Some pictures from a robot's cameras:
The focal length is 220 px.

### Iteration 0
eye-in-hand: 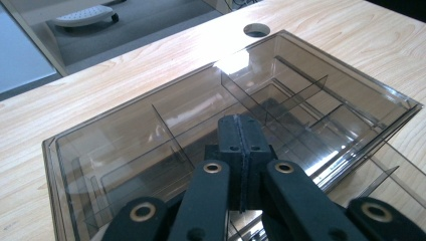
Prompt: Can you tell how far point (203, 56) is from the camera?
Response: about 14.4 in

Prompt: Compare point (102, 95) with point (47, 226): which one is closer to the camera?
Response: point (47, 226)

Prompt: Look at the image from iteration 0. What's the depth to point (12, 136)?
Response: about 11.1 in

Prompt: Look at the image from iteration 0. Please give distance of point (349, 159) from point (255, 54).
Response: about 5.1 in


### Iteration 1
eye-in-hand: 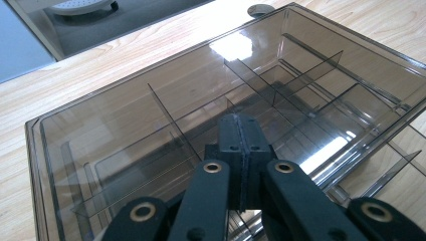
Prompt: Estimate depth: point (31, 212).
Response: about 8.0 in

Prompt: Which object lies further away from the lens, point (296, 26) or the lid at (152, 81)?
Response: point (296, 26)

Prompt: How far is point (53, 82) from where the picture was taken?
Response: about 12.0 in

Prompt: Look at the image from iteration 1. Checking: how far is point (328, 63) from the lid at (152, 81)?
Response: about 5.6 in

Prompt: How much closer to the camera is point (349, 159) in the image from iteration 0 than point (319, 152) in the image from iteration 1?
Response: 3.5 in

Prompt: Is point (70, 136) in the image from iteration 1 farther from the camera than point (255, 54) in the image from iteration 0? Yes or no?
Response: no

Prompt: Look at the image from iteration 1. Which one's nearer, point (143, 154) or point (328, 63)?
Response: point (328, 63)

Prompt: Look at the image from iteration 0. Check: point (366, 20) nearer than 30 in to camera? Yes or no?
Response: yes

